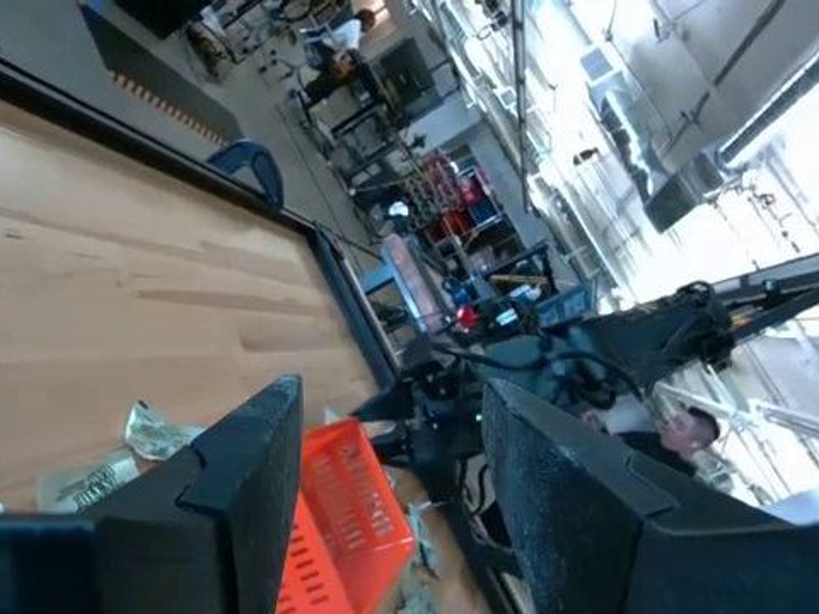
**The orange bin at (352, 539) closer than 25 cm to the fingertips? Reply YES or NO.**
NO

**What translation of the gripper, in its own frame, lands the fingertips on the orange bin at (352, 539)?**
left: 0.9 cm, then down: 26.7 cm, then forward: 25.7 cm

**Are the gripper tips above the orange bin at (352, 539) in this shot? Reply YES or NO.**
YES

